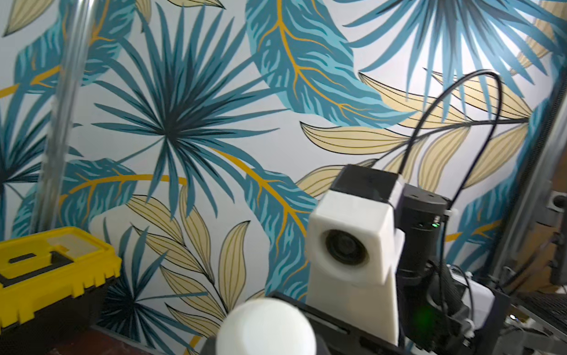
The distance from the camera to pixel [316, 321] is 16.8 cm.
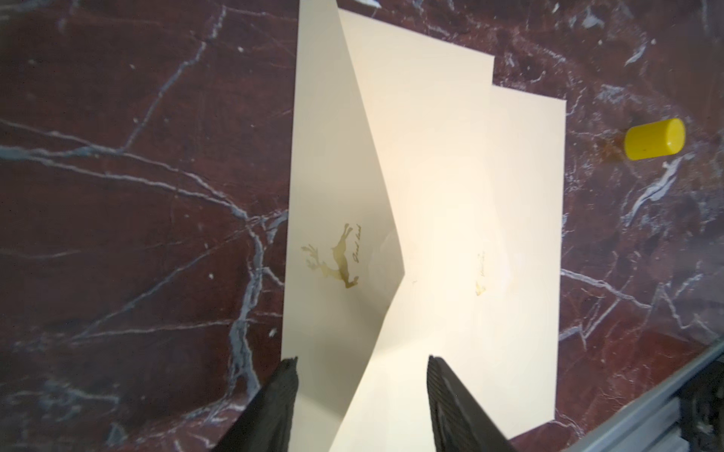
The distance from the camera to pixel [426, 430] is 15.1 cm.
